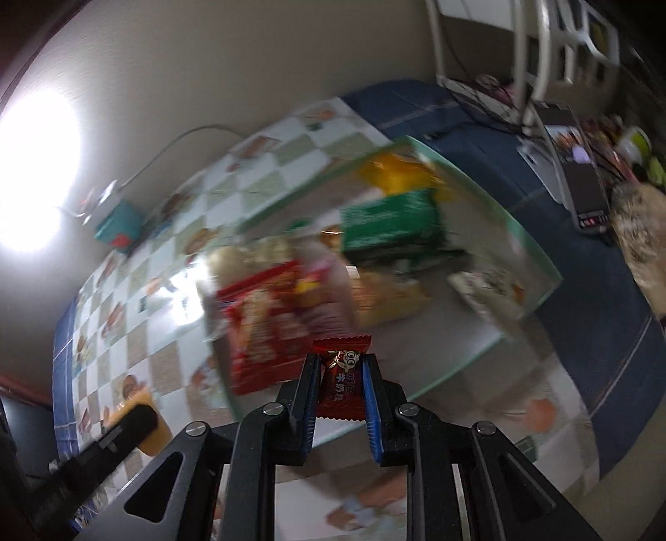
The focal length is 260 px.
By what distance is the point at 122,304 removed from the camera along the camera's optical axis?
333mm

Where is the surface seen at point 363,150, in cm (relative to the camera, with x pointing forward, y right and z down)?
(30.1, 3.4, -19.0)

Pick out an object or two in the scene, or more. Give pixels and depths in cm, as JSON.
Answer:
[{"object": "red bag", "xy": [267, 325], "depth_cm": 15.9}, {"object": "small red candy packet", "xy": [341, 385], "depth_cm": 11.2}, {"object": "orange packet", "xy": [391, 171], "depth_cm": 20.8}, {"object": "pale green tray", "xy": [537, 266], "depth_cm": 17.5}, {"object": "green box", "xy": [387, 225], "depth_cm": 16.3}]

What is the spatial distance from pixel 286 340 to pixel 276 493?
0.15 meters

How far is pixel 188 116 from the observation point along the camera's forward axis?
31.6cm

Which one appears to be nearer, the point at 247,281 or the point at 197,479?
the point at 197,479

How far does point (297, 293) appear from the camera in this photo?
0.615ft

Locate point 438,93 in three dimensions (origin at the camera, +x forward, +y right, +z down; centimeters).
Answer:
(33.3, 18.4, -36.4)

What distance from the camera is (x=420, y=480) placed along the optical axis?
0.159ft

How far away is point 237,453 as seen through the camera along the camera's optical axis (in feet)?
0.18

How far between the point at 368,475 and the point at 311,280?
16.4cm

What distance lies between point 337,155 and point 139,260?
0.39 m

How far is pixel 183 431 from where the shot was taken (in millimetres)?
62

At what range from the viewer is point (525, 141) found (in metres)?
0.23

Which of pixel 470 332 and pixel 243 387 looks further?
pixel 470 332

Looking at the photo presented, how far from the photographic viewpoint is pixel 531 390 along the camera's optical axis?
15.2 cm

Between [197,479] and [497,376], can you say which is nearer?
[197,479]

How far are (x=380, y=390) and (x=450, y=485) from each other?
48mm
